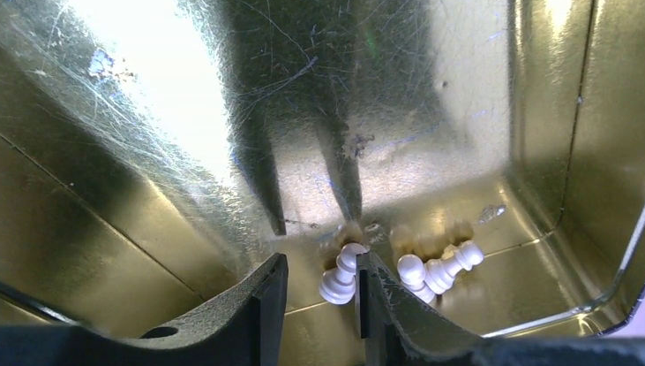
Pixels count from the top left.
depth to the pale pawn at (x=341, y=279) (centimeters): 16.2
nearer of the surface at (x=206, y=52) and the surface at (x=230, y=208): surface at (x=206, y=52)
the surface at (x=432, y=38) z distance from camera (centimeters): 10.5
